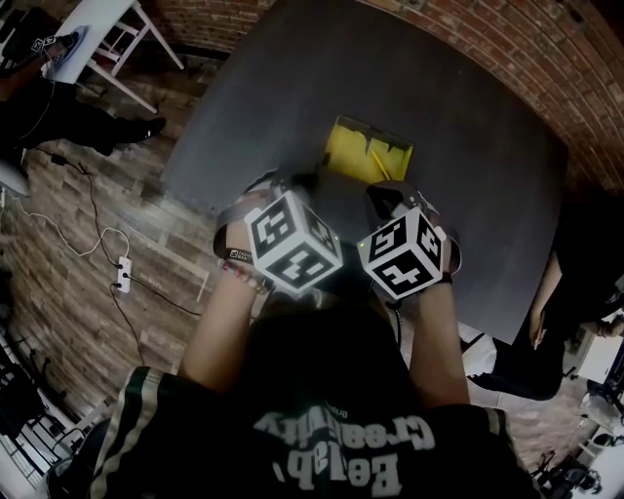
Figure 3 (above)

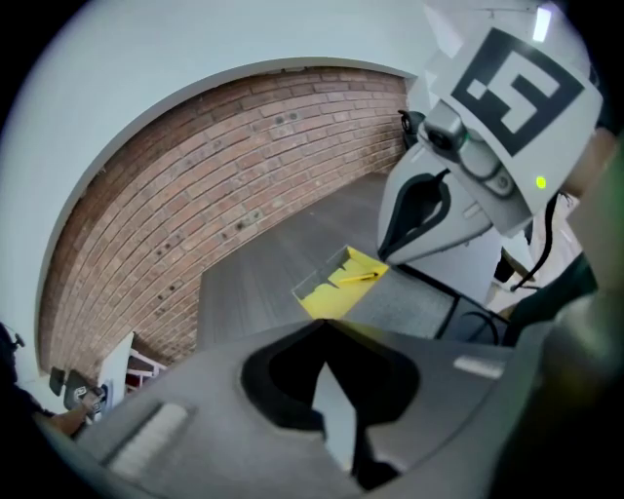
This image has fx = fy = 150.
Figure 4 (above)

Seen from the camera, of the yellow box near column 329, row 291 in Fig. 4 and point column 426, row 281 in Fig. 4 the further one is the yellow box near column 329, row 291 in Fig. 4.
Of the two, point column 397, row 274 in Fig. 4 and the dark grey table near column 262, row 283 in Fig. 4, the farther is the dark grey table near column 262, row 283 in Fig. 4.
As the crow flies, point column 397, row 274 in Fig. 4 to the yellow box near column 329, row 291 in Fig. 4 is 16.3 cm.
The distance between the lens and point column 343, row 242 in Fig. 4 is 47.1 cm.
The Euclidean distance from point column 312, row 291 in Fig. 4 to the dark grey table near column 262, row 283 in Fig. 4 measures 17.9 cm.
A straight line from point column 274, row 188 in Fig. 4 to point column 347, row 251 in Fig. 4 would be 47.2 cm long.
